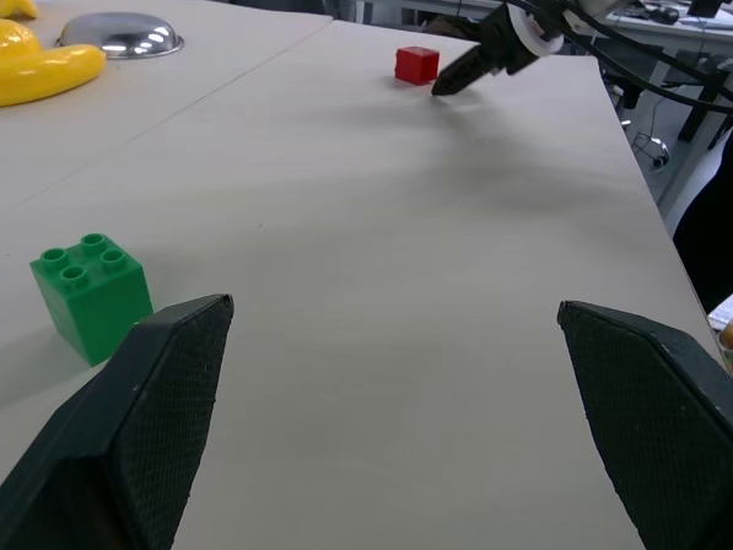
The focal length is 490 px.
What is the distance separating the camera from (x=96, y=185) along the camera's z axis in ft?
1.07

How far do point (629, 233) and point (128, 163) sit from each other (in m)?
0.36

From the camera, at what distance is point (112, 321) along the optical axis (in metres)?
0.20

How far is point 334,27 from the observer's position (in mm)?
761

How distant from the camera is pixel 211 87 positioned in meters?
0.50

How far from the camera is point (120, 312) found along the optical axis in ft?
0.66

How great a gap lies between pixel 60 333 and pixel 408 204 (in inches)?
8.59

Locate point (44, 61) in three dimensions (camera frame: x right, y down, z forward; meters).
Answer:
(-0.288, -0.191, 0.429)

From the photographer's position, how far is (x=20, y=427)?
17.6 cm

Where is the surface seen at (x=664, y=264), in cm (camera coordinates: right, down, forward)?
(19.0, -0.7, 30.7)

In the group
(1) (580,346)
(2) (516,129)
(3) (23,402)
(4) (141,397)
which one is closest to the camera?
(4) (141,397)

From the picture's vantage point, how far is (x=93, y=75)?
18.95 inches

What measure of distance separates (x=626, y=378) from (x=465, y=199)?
0.28 m

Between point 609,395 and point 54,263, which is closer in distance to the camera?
point 609,395

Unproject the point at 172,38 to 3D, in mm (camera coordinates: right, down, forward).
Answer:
(-236, -288, 587)

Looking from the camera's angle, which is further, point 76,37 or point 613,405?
point 76,37

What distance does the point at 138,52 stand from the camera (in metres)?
0.56

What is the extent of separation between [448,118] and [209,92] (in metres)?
0.24

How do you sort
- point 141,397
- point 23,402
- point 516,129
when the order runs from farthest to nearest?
point 516,129 → point 23,402 → point 141,397

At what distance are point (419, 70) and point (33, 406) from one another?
489mm

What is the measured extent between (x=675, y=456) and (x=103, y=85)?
0.56m

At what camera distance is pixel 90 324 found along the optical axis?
194 mm

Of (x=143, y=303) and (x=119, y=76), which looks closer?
(x=143, y=303)
